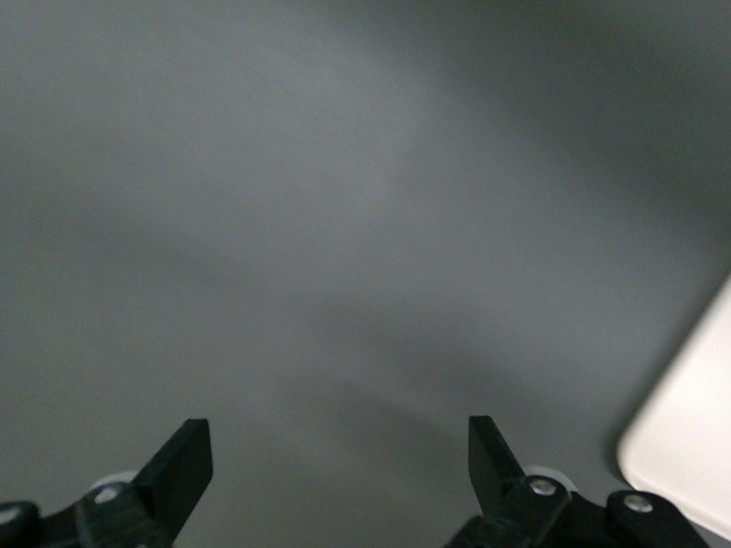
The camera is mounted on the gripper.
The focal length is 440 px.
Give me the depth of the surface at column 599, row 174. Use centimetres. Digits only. 33.2
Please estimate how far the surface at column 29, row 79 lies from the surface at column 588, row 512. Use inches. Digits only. 17.8
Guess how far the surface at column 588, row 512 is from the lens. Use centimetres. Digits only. 10.3
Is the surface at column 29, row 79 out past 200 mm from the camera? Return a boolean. True
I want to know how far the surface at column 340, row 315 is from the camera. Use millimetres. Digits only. 360
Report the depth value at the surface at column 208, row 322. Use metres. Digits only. 0.367
